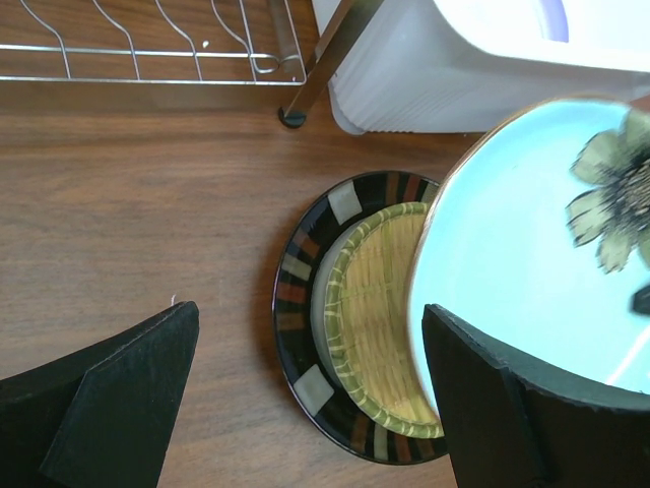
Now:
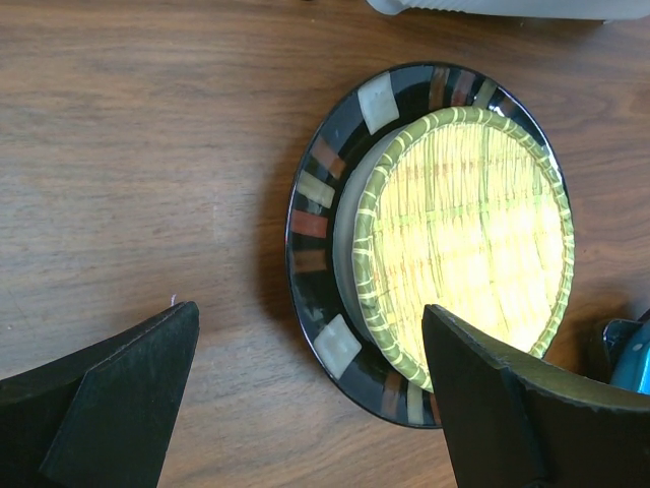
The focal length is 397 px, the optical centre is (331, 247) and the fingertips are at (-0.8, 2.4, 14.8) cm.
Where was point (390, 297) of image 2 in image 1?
[356, 350]
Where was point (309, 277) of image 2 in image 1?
[291, 333]
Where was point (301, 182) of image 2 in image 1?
[285, 261]
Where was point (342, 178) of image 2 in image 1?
[317, 258]
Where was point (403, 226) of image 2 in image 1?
[366, 294]
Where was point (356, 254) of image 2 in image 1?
[327, 316]
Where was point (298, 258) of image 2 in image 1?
[282, 318]
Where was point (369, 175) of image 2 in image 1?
[337, 255]
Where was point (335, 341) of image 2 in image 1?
[312, 385]
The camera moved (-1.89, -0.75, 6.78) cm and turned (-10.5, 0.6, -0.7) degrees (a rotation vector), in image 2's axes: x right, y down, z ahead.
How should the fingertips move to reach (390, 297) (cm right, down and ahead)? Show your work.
Match in image 1: (356, 350)
Lens distortion: small
With the camera's turn undone = (356, 350) rotated by (10.5, -0.6, 0.7) degrees = (350, 275)
Shift in x = 350 - 390 = -40 px
Pixels from centre = 350 - 331 = 19 px
Depth = (focal length * move right - pixels from centre * move ahead) / shift = (397 * (-1.89) - 19 * 6.78) / (-40) = (-750.33 - 128.82) / (-40) = -879.15 / (-40) = 22.0 cm
Right of the camera = (x - centre x) * depth / focal length = (390 - 331) * 22.0 / 397 = 3.3 cm
Down from the camera = (y - centre y) * depth / focal length = (297 - 247) * 22.0 / 397 = 2.8 cm
From the fingertips = (right, down, depth) - fingertips = (3.3, 2.8, 22.0) - (-0.8, 2.4, 14.8) = (4.1, 0.4, 7.2) cm
Between the fingers? no
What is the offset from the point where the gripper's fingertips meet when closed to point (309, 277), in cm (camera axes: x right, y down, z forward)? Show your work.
Match in image 1: (291, 333)
Lens distortion: small
With the camera's turn undone = (291, 333) rotated by (10.5, -0.6, 0.7) degrees = (287, 258)
Shift in x = 287 - 309 = -22 px
Pixels from centre = 287 - 331 = -44 px
Depth = (focal length * move right - pixels from centre * move ahead) / shift = (397 * (-1.89) - (-44) * 6.78) / (-22) = (-750.33 - (-298.32)) / (-22) = -452.01 / (-22) = 20.5 cm
Right of the camera = (x - centre x) * depth / focal length = (309 - 331) * 20.5 / 397 = -1.1 cm
Down from the camera = (y - centre y) * depth / focal length = (277 - 247) * 20.5 / 397 = 1.5 cm
From the fingertips = (right, down, depth) - fingertips = (-1.1, 1.5, 20.5) - (-0.8, 2.4, 14.8) = (-0.3, -0.9, 5.7) cm
Between the fingers? no
